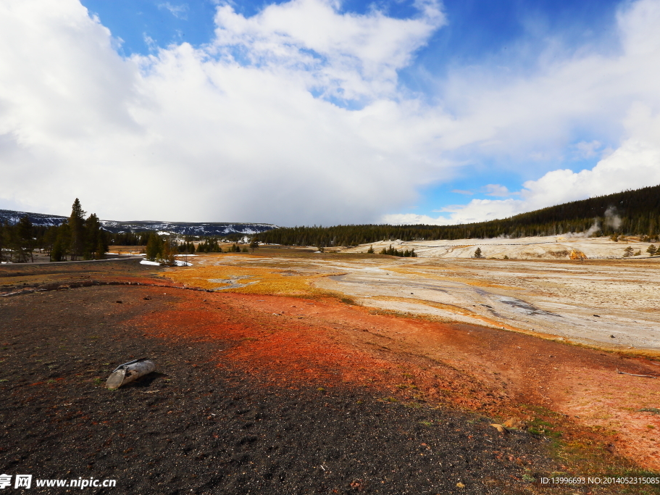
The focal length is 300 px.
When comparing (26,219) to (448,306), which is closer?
(448,306)

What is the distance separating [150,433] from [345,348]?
29.4 feet

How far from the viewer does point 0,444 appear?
17.5ft

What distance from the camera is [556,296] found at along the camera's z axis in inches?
1220

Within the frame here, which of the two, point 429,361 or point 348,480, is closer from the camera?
point 348,480

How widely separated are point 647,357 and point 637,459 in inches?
435

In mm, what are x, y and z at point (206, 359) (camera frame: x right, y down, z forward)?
(-4563, 4143, 11012)

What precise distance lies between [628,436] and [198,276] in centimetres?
5162

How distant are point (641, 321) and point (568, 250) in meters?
71.6

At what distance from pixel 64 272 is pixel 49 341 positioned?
46518mm

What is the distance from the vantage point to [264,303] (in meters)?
26.4

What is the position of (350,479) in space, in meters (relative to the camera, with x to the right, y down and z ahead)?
(0.38, 4.30, 5.48)

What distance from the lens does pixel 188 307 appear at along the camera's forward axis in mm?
21062

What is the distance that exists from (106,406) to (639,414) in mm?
14344

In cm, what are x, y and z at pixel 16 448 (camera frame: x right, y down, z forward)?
(-547, 353, 526)

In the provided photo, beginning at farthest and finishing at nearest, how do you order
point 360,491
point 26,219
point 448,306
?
point 26,219
point 448,306
point 360,491

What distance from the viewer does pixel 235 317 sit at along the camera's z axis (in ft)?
63.4

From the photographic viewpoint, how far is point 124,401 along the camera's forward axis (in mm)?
7292

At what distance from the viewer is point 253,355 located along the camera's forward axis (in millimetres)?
11976

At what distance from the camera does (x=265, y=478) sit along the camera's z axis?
17.2ft

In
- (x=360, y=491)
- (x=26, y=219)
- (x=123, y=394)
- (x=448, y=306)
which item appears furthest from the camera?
(x=26, y=219)

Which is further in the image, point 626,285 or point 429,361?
point 626,285

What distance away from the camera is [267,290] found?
34711mm
